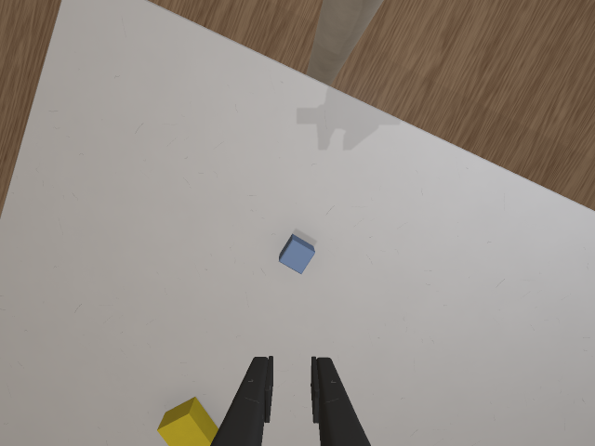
What's the z-distance of the spot at (522, 395) from the camera?
Options: 515 millimeters | 790 millimeters
Answer: 515 millimeters
What is the direct line distance between the spot at (3, 356) and the block near (297, 254)?
Options: 667 millimeters | 283 millimeters | 434 millimeters | 184 millimeters
Answer: 434 millimeters
From where this photo was taken, how far away is the block near (297, 254)?
Options: 233 millimeters | 429 millimeters
Answer: 429 millimeters
At what distance from the camera does the spot at (289, 438) appear?
Options: 278 millimeters | 519 millimeters
Answer: 519 millimeters
What distance is the spot at (245, 347) from the camera at?
Options: 1066 millimeters | 224 millimeters | 488 millimeters
Answer: 488 millimeters
Need the closer of the spot at (541, 105) and the spot at (490, 255) to the camera.
Options: the spot at (541, 105) | the spot at (490, 255)
Answer: the spot at (490, 255)
Looking at this photo, what's the depth of the spot at (310, 247)?
Options: 929 millimeters | 101 millimeters | 443 millimeters | 211 millimeters
Answer: 443 millimeters
